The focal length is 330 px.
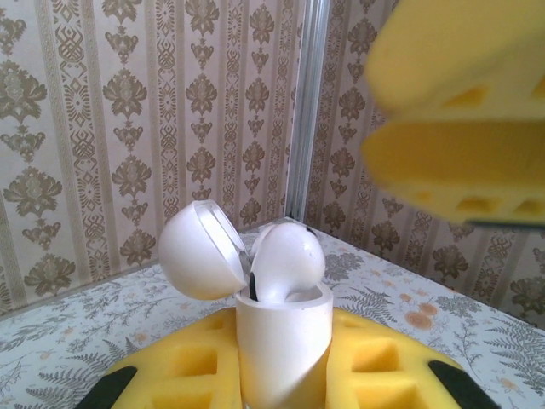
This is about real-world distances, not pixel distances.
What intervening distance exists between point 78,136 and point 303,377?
20.99 inches

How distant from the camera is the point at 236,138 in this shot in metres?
0.71

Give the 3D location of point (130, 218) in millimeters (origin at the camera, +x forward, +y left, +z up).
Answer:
(585, 256, -24)

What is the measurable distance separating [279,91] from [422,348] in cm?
74.7

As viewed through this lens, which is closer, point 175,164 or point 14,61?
point 14,61

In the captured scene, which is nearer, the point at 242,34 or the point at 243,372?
the point at 243,372

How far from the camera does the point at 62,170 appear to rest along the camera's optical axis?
0.48 metres

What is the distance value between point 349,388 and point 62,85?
538mm

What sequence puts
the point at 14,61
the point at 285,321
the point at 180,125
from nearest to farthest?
the point at 285,321 → the point at 14,61 → the point at 180,125

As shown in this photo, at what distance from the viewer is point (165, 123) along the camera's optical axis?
0.58m

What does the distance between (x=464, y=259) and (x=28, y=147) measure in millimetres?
753

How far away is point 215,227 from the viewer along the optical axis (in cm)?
6.6

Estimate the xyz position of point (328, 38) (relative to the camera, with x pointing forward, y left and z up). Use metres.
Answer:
(0.742, -0.119, 0.374)

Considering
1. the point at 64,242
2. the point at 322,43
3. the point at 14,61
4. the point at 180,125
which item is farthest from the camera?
the point at 322,43

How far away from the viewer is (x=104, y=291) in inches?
20.54

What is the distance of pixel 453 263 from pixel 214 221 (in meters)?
0.70

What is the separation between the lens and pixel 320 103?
794 millimetres

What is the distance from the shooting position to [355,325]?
0.08m

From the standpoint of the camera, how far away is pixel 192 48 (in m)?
0.57

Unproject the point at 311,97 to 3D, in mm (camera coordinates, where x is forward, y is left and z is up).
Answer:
(788, -85, 255)

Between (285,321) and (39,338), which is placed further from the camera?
(39,338)

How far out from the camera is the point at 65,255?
1.714ft

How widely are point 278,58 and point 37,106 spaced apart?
18.41 inches
